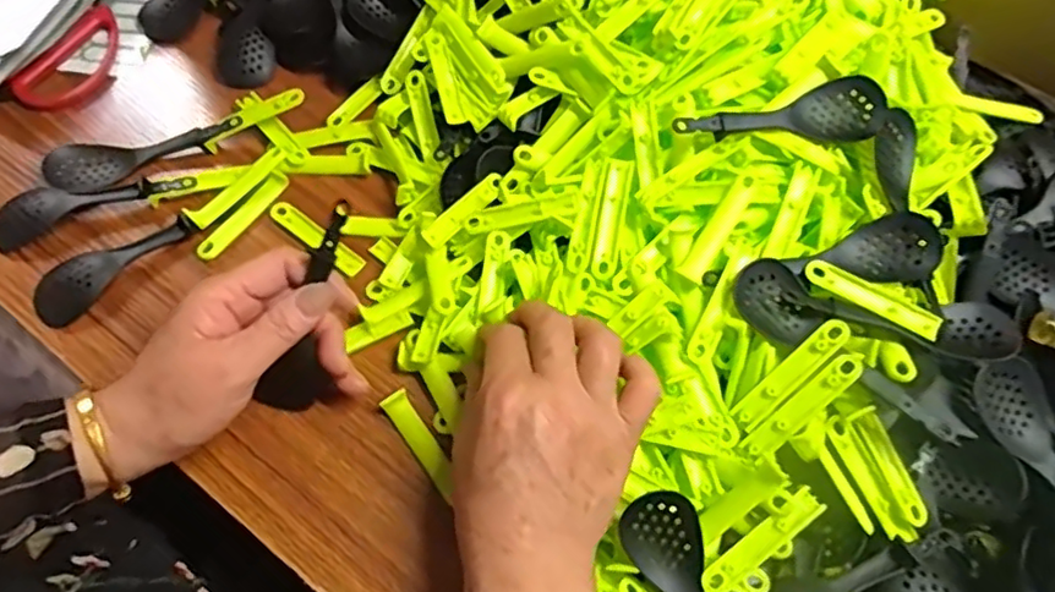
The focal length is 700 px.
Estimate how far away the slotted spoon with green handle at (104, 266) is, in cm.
45.9
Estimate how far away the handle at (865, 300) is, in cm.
38.9
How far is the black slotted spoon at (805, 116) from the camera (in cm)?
41.7
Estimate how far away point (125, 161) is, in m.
0.468
